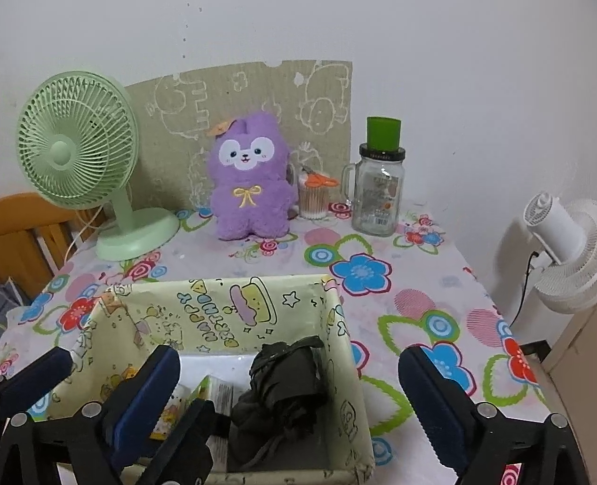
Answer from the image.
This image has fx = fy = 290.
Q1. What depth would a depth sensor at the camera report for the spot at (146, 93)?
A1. About 45.1 cm.

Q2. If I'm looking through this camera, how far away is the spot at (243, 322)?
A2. About 22.8 cm.

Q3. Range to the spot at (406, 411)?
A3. About 20.8 cm.

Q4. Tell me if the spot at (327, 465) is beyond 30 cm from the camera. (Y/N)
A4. N.

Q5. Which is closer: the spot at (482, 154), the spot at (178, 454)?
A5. The spot at (178, 454).

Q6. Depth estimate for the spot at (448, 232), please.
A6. About 62.4 cm.

